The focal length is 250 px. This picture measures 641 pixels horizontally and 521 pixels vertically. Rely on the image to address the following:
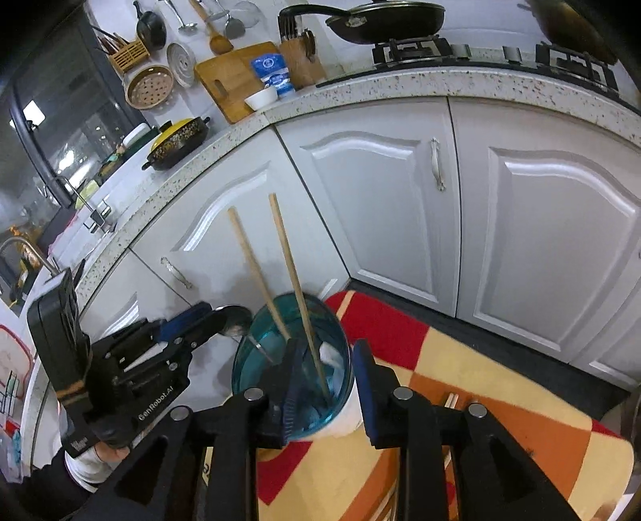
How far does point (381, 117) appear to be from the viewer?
366 millimetres

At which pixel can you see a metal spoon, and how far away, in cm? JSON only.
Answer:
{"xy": [236, 320], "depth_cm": 20.1}

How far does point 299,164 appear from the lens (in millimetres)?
634

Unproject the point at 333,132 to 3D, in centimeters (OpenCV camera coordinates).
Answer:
(2.4, -33.1, 46.2)

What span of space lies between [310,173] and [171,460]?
69.0cm

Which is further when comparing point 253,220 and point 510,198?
point 253,220

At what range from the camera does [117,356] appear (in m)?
0.14

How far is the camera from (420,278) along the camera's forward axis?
0.71m

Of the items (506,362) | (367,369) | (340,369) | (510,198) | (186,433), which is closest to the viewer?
(186,433)

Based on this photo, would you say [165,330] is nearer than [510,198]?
Yes

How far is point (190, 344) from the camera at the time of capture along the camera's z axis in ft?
0.54

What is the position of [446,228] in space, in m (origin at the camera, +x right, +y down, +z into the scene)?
(0.272, -0.124, 0.484)

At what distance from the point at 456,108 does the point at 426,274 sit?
48.4cm

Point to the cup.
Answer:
(264, 364)

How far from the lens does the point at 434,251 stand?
571mm

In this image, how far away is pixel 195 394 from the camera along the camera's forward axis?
0.64m

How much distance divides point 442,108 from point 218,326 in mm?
423

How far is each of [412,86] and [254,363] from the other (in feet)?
1.40

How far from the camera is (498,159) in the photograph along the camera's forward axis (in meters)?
0.28
